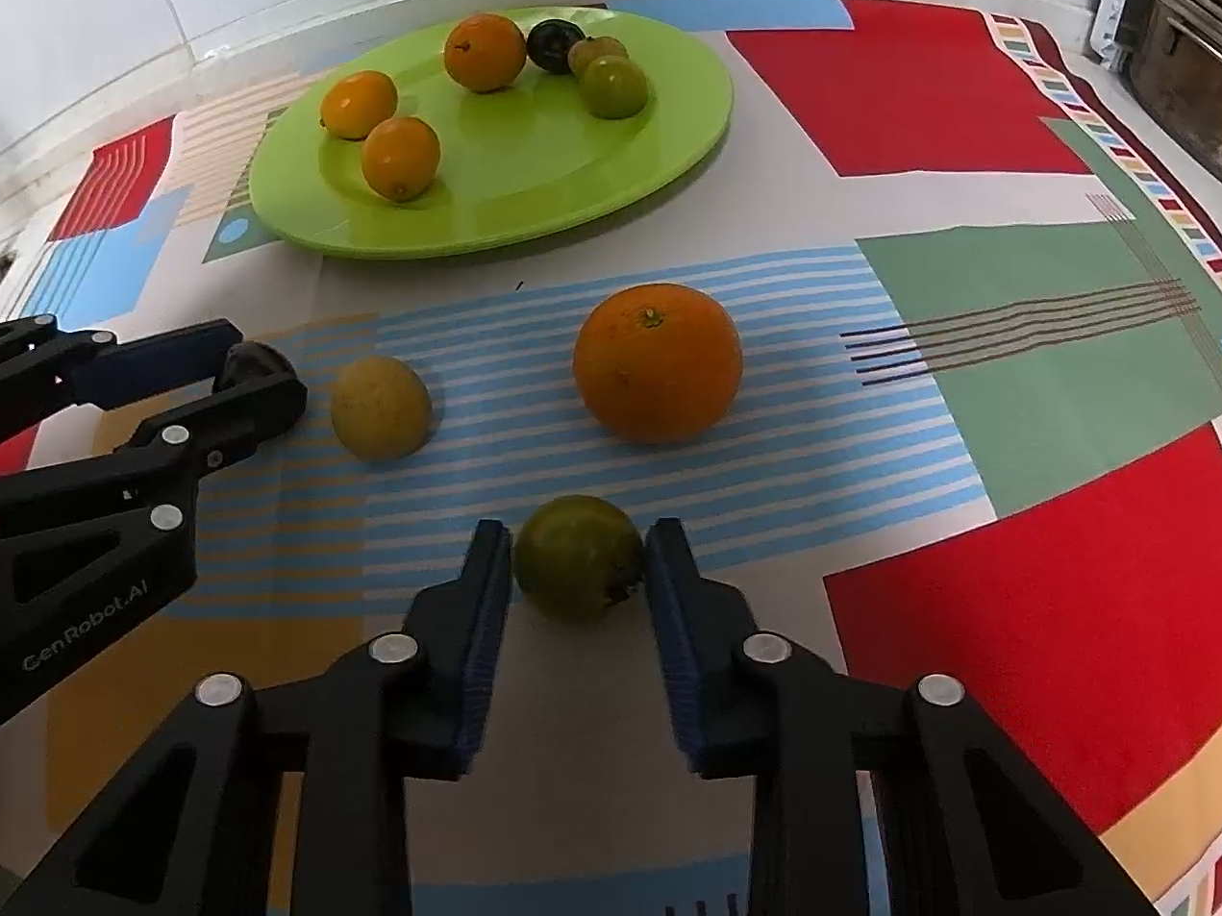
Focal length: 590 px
Ignoring how they appear in the image, which is bigger: the orange at (657, 356) or the yellow fruit at (379, 404)?
The orange
In which horizontal direction must the yellow fruit at (379, 404) be translated to be centred in the frame?
Right
State whether the orange at (657, 356) lies to the right or left of the yellow fruit at (379, 404) as seen in the image.
Right
relative to the yellow fruit at (379, 404), is the green fruit at (577, 556) left or right in the picture?
Right
